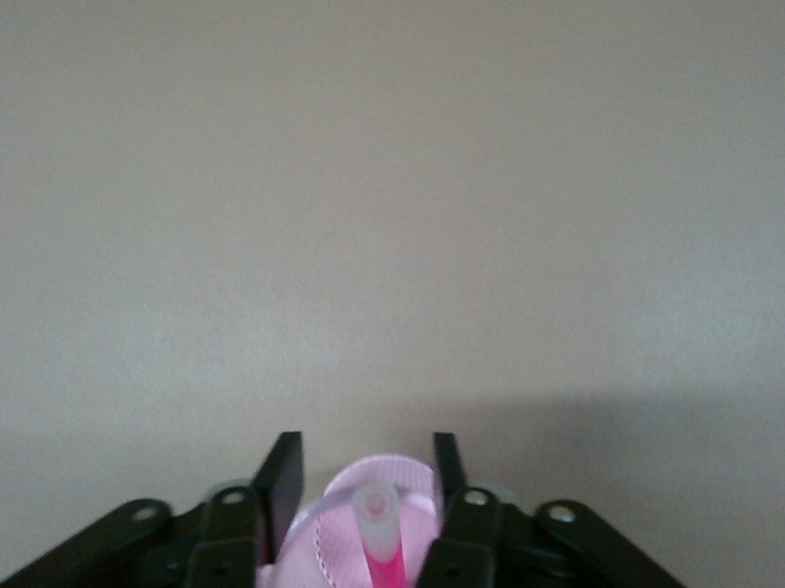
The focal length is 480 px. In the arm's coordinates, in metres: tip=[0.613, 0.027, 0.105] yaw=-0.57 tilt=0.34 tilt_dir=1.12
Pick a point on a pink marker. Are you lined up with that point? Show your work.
Pink marker: at (383, 546)
Going straight down, the gripper lands at: (366, 478)
Error right in the picture: about 0.007 m
Error up in the picture: about -0.019 m
Picture right, in the arm's axes = (cos(yaw), sin(yaw)) = (cos(-0.57), sin(-0.57)) = (0.842, -0.540)
Picture up, in the arm's axes = (-sin(yaw), cos(yaw)) = (0.540, 0.842)
Move = error right * picture right + error up * picture up = 0.007 * (0.842, -0.540) + (-0.019) * (0.540, 0.842) = (-0.004, -0.020) m
New position = tip + move = (0.613, 0.027) + (-0.004, -0.020) = (0.609, 0.007) m
Length of the move = sqrt((-0.004)^2 + (-0.020)^2) = 0.02040 m
Lined up (within 0.02 m)? 0.02040 >= 0.02, so no
